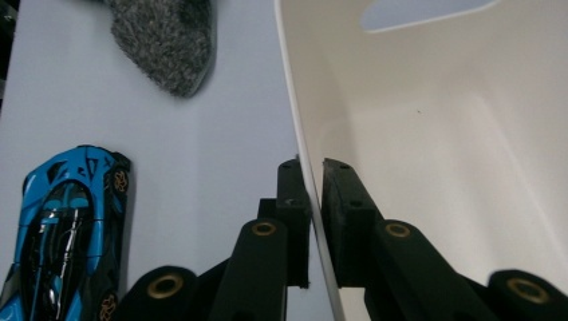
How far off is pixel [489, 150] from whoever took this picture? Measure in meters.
Depth: 0.218 m.
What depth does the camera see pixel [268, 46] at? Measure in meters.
That's 0.270 m.
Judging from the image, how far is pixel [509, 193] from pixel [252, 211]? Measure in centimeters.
It comes to 18.9 cm.
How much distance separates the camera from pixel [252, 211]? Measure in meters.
Around 0.226 m.
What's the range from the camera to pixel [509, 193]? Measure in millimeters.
Estimated at 209 mm.
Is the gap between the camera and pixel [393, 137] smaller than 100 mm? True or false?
false
